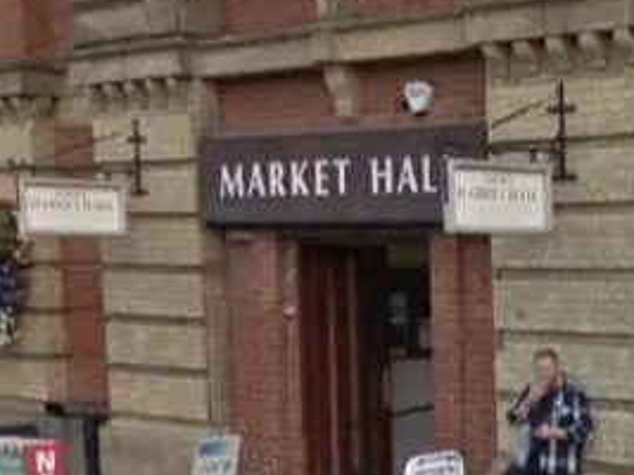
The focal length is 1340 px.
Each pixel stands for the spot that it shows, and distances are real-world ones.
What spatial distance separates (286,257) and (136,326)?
1.78 m

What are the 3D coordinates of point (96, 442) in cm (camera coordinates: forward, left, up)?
(1288, 212, -197)

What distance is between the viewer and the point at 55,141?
44.1ft

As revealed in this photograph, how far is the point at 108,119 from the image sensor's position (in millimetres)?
12295

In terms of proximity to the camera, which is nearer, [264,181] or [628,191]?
[628,191]

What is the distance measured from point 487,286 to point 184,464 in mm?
3539

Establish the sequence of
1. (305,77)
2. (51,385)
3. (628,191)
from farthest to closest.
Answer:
(51,385) > (305,77) > (628,191)

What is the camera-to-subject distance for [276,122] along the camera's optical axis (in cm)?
1125

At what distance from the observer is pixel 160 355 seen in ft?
39.4

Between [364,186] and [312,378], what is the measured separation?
1935 mm

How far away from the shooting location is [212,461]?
11011 millimetres

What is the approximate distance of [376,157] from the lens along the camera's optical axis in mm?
10169

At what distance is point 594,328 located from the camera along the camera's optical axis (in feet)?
29.3

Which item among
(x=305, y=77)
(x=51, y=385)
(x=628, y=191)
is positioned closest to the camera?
(x=628, y=191)

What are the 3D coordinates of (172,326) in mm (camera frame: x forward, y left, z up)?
(11864, 1279, -787)

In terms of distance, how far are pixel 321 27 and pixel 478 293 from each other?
2.43m

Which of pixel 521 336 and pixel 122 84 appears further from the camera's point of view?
pixel 122 84

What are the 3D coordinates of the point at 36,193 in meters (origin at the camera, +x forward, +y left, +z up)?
(10.15, 2.11, 0.33)

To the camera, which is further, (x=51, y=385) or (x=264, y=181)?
(x=51, y=385)

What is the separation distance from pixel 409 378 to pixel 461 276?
237 centimetres

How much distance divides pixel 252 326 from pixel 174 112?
1.97m

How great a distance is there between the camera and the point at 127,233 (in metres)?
11.9

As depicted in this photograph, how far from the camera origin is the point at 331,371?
448 inches
